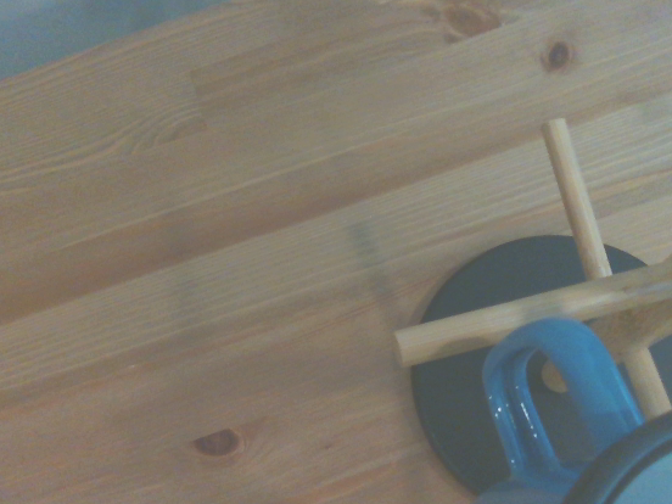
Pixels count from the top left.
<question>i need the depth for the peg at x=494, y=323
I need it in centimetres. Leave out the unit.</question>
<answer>19.1</answer>
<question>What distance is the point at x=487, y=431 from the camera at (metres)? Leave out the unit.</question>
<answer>0.394</answer>
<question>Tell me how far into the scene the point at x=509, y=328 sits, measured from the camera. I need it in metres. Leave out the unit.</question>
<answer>0.192</answer>
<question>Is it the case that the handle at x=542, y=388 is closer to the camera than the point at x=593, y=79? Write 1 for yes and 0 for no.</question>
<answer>1</answer>
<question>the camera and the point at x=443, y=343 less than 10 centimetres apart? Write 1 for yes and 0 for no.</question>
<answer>0</answer>
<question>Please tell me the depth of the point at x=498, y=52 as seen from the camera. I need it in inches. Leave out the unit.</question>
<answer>18.4</answer>
